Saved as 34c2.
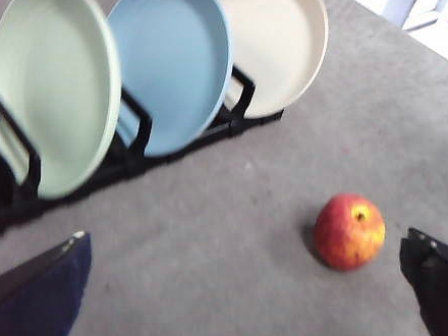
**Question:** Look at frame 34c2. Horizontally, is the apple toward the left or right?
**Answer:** Right.

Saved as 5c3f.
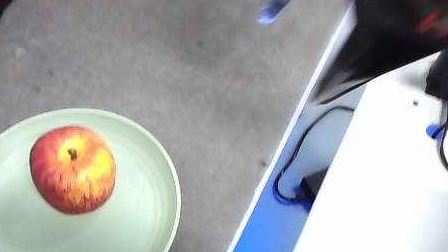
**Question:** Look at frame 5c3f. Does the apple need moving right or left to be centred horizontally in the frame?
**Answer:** Right.

